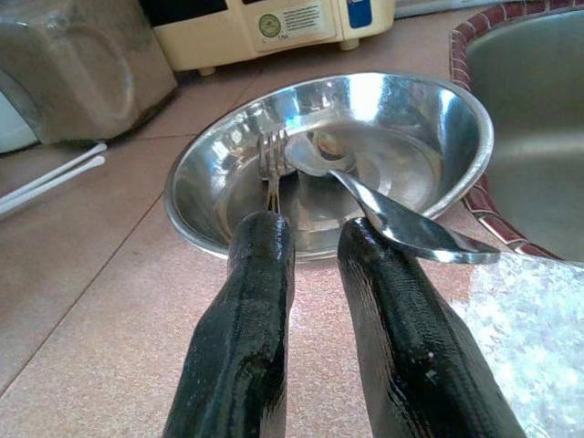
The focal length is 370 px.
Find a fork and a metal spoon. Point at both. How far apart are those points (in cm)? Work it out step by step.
Fork: pixel (275, 166), depth ≈ 22.1 cm
Metal spoon: pixel (414, 234), depth ≈ 8.2 cm
Difference across the image ≈ 5.2 cm
Depth difference = 22.1 - 8.2 = 13.9 cm
Distance = √(difference across the image² + depth difference²) = √(5.2² + 13.9²) = 14.8 cm
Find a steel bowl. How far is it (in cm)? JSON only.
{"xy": [416, 132], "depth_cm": 21.1}
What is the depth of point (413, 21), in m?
0.370
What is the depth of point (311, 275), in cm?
16.9
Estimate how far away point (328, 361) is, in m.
0.135
